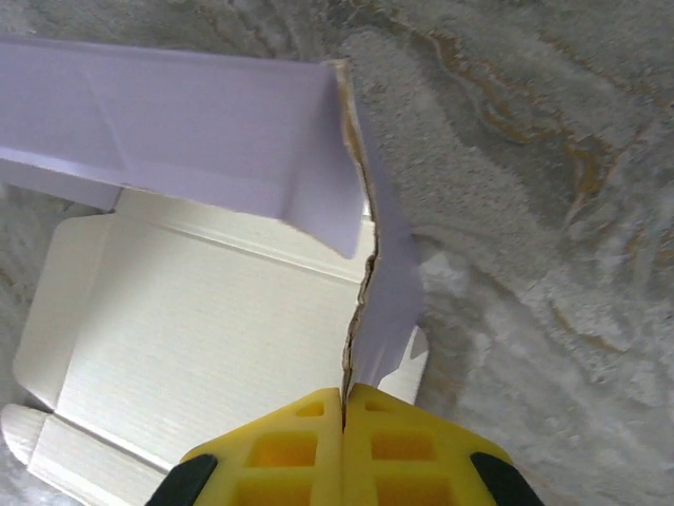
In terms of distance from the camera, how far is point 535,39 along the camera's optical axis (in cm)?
22.1

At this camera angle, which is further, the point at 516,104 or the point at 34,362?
the point at 34,362

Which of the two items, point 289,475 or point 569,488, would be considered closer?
point 289,475

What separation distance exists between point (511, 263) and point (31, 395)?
324 mm

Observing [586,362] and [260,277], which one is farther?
[260,277]

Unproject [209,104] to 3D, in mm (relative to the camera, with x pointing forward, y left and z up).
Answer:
(100, 32, 36)

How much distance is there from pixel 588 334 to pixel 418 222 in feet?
0.328

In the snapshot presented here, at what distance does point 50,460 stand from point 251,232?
8.11 inches

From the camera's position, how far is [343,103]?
4.01 inches

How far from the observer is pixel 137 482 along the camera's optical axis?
0.253 metres

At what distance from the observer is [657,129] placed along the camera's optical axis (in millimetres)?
201

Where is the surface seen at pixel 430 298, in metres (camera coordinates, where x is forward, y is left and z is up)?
(0.220, -0.049, -0.024)

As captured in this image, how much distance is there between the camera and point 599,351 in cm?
19.7

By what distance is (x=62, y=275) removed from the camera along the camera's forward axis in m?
0.286

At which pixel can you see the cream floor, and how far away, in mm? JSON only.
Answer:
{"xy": [212, 316], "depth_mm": 252}

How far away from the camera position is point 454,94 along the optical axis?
0.229 metres

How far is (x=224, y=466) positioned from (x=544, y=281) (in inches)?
7.49

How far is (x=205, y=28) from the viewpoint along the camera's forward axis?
278 mm
